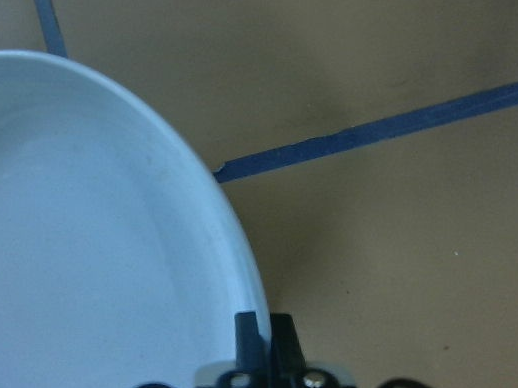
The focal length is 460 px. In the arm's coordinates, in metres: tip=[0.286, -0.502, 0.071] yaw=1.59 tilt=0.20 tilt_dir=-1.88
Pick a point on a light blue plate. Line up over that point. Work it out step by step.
Light blue plate: at (81, 269)
Going straight down, the gripper lands at: (281, 288)
Offset right in the picture ≈ -0.089 m
Offset up in the picture ≈ 0.015 m
Picture right, in the arm's axes = (cos(yaw), sin(yaw)) = (cos(1.59), sin(1.59)) = (-0.019, 1.000)
Picture up, in the arm's axes = (-sin(yaw), cos(yaw)) = (-1.000, -0.019)
Move = offset right · picture right + offset up · picture up = -0.089 · (-0.019, 1.000) + 0.015 · (-1.000, -0.019) = (-0.013, -0.089) m
Target = tip + move = (0.286, -0.502) + (-0.013, -0.089) = (0.273, -0.591) m
Length of the move = √((-0.013)² + (-0.089)²) = 0.090 m
Already lined up (within 0.02 m)? 0.090 ≥ 0.02, so no
